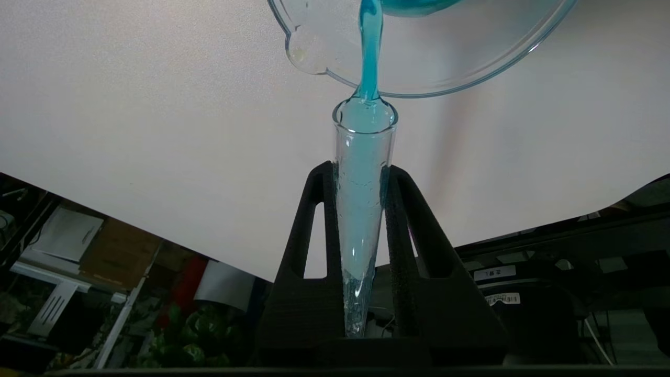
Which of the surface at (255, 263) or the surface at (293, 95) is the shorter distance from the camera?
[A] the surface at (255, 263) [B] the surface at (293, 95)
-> [B]
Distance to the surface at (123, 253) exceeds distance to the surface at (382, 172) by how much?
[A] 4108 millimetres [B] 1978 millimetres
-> [B]
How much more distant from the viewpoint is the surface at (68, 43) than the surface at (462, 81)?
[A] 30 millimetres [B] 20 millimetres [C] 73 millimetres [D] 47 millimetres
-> [C]
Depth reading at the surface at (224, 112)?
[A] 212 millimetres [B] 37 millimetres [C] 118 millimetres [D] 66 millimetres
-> [A]
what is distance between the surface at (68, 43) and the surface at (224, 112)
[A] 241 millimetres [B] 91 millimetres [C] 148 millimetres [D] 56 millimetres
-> [B]
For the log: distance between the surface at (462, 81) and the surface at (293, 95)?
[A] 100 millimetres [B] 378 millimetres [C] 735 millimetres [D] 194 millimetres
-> [A]
